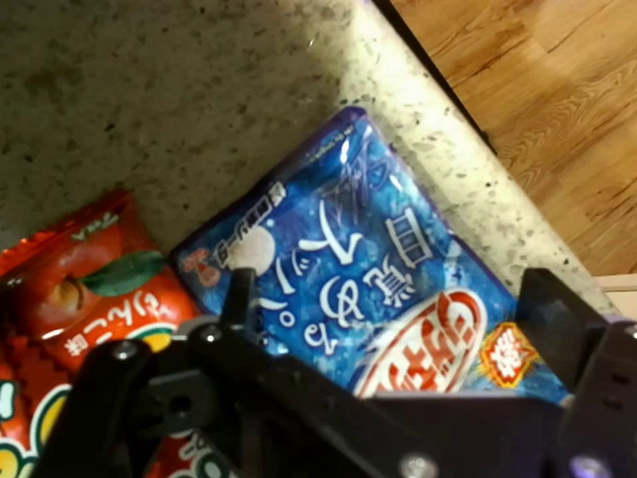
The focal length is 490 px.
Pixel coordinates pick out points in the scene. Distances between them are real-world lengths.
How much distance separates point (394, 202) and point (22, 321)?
125mm

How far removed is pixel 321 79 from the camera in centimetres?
17.6

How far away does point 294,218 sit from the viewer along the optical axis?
167 mm

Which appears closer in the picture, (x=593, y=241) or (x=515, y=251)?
(x=515, y=251)

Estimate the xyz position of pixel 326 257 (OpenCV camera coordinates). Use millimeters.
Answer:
(2, 6, 166)

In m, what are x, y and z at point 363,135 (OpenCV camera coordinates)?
(0.016, -0.037, 0.172)

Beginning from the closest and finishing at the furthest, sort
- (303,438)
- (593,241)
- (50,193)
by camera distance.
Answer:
(303,438) → (50,193) → (593,241)

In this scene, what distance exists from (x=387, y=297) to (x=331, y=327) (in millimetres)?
21

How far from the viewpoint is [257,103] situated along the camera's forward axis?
0.567ft

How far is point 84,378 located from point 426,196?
0.396ft

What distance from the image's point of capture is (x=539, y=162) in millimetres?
1098

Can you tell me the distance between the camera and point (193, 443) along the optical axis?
0.472 feet

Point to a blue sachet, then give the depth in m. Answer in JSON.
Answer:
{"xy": [337, 279], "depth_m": 0.165}

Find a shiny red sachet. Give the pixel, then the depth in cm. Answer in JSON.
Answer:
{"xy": [53, 313], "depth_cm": 14.5}

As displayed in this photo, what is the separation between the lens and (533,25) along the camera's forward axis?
113.6 centimetres

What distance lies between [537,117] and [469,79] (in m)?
0.174

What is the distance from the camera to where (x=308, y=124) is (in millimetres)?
174

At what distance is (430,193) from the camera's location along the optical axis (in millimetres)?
174

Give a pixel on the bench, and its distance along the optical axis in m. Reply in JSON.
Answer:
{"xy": [71, 133], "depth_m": 0.166}

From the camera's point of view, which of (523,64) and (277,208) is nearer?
(277,208)
